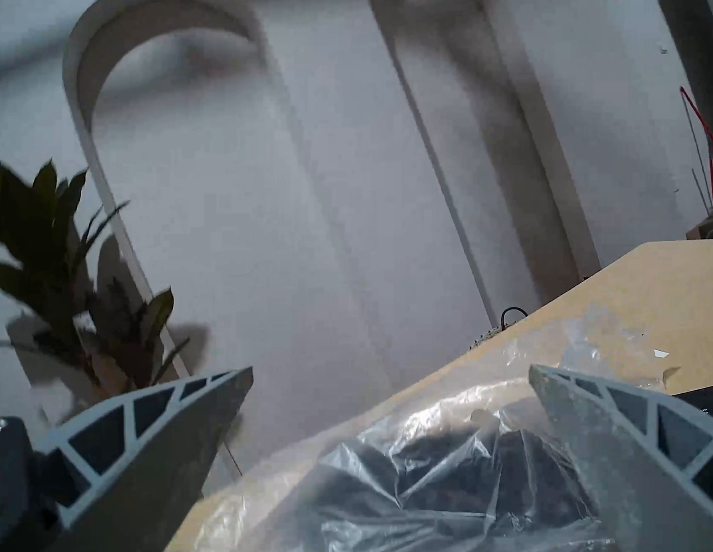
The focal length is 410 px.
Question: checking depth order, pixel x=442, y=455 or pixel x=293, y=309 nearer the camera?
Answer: pixel x=442, y=455

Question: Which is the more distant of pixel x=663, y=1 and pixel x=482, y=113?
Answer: Pixel x=663, y=1 is the more distant one.

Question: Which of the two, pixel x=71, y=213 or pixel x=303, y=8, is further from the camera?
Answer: pixel x=303, y=8

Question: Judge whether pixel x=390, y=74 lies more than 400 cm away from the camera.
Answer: No

